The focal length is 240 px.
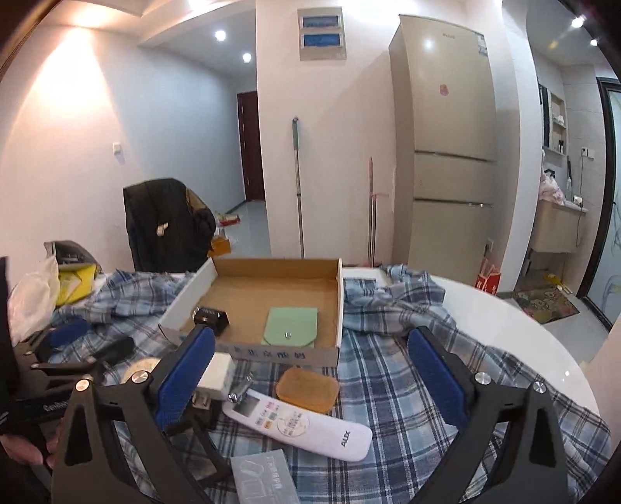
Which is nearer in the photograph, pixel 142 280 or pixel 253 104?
pixel 142 280

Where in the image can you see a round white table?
[524, 341]

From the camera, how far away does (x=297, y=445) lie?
16.0cm

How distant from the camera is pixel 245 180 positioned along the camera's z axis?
4272 millimetres

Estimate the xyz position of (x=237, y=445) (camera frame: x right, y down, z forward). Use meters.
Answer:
(-0.069, 0.178, 0.168)

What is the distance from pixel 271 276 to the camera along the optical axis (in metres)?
0.420

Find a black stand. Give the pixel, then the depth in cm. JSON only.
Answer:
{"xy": [206, 438], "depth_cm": 15.3}

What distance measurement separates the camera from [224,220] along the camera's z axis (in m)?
3.170

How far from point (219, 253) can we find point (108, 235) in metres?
1.138

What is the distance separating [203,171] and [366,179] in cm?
240.2

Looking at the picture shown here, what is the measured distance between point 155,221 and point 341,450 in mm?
1599

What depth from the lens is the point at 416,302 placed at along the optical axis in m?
0.319

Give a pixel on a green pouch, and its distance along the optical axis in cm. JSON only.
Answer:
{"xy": [291, 326], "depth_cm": 31.2}

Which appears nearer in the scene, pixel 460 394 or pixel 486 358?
pixel 460 394

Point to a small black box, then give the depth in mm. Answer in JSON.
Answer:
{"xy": [210, 316], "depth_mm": 303}

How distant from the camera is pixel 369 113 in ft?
4.458

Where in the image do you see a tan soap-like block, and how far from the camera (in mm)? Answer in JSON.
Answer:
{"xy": [307, 390], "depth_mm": 214}

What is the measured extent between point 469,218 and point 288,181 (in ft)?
4.013

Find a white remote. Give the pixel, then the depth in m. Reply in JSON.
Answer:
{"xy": [299, 425], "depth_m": 0.178}

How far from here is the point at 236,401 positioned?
0.648 feet

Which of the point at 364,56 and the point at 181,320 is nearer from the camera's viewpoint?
the point at 181,320

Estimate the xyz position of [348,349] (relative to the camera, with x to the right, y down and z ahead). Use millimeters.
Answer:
(49, 114, 282)

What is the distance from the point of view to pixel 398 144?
1.342 metres
